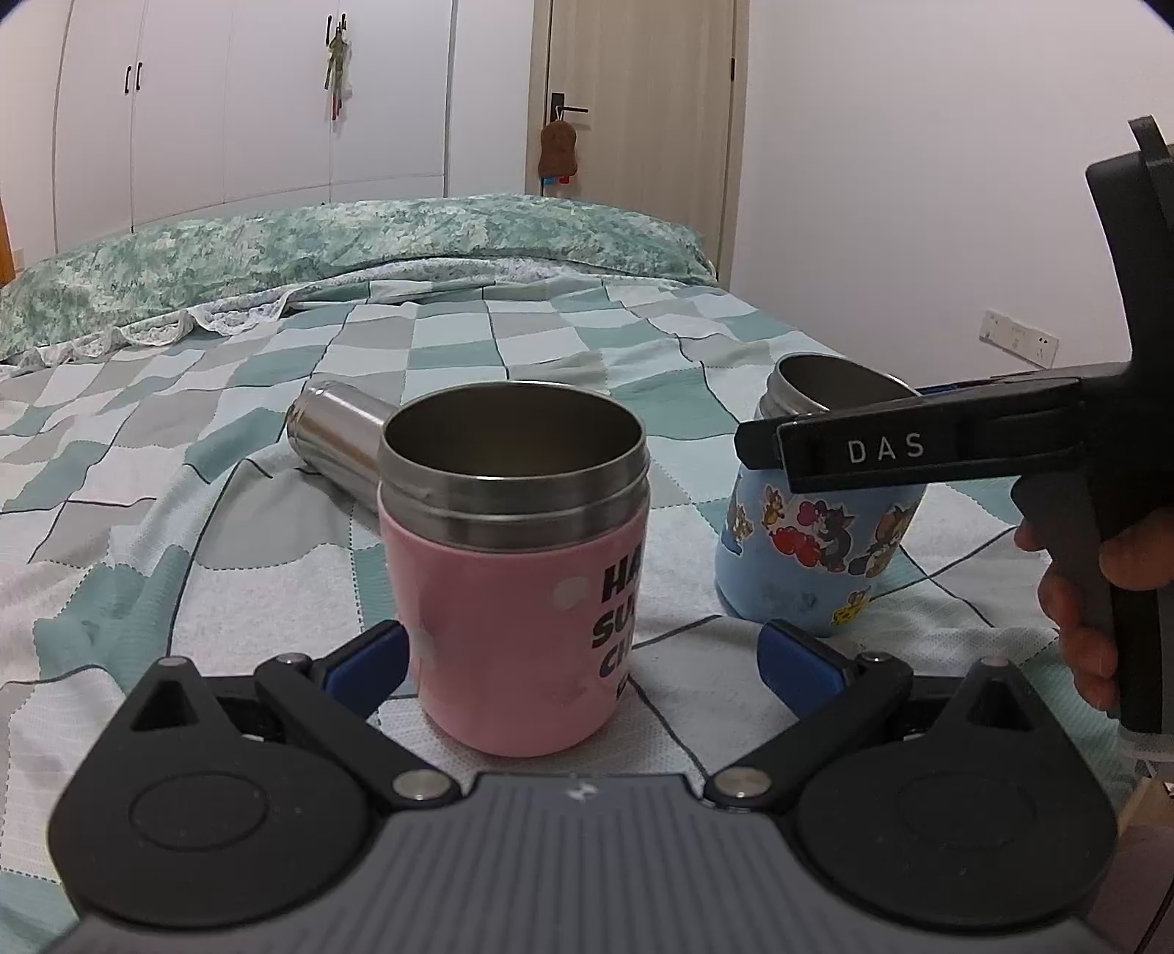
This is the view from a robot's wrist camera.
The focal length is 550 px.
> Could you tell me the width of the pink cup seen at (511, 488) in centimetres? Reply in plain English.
7.1 cm, roughly.
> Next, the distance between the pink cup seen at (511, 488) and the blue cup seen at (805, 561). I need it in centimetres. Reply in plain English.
Roughly 13.0 cm.
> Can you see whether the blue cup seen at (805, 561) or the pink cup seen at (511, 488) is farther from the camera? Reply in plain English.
the blue cup
